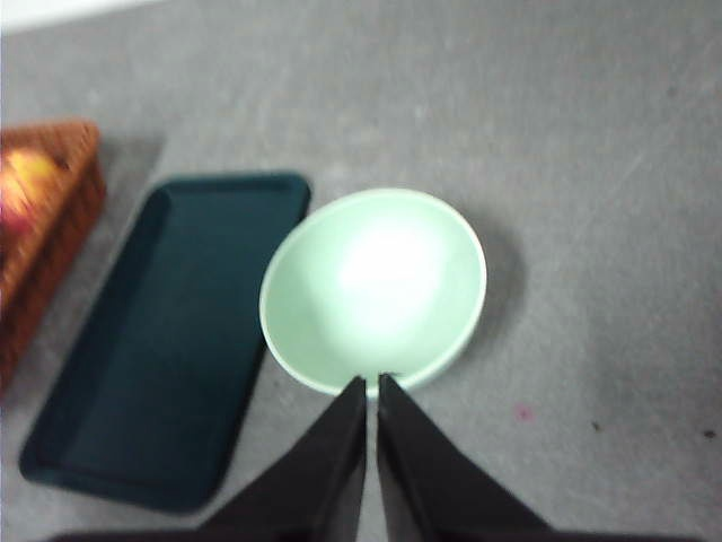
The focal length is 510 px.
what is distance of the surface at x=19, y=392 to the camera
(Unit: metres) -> The surface at x=19, y=392 sits about 0.401 m away.
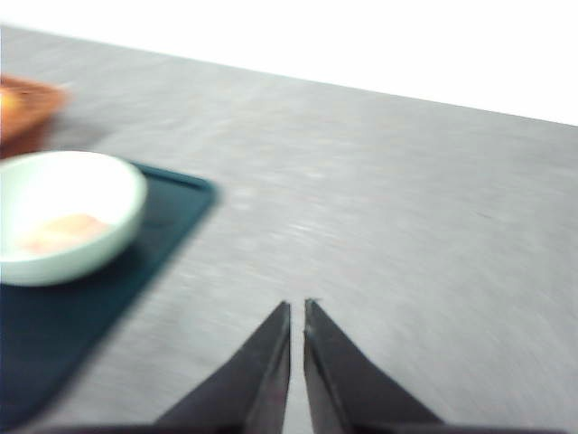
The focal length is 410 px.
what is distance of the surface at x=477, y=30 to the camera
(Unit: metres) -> The surface at x=477, y=30 sits about 0.586 m away.
